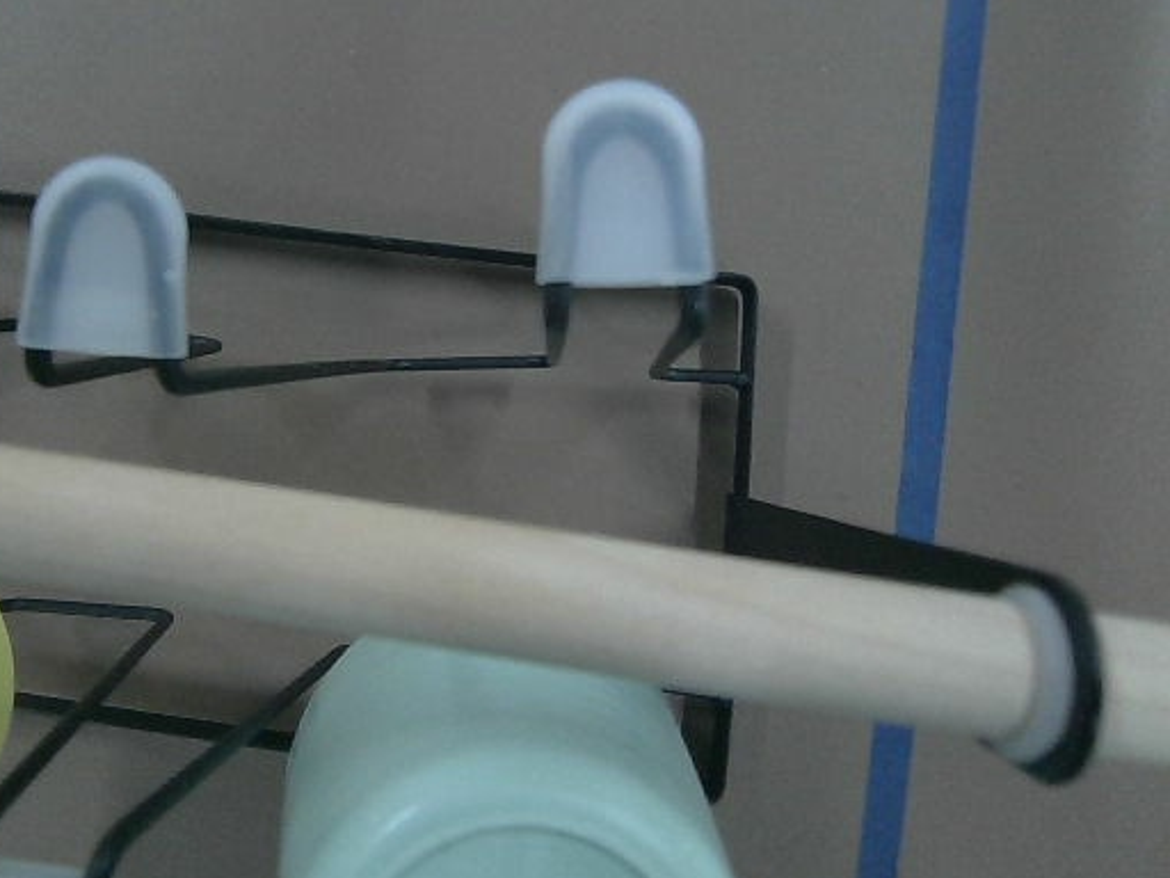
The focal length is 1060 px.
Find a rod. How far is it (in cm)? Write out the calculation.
Location: (698, 620)
Edge pixels: (356, 634), (377, 503)
Apparent size = √((377 - 356)² + (634 - 503)²) = 133 px
Actual size ≈ 1.3 cm
Distance from the camera = focal length × actual size / apparent size = 1060 × 1.3 / 133 = 10.4 cm
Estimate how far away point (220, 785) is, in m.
0.28
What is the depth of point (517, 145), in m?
0.29
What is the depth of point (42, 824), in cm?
28.2
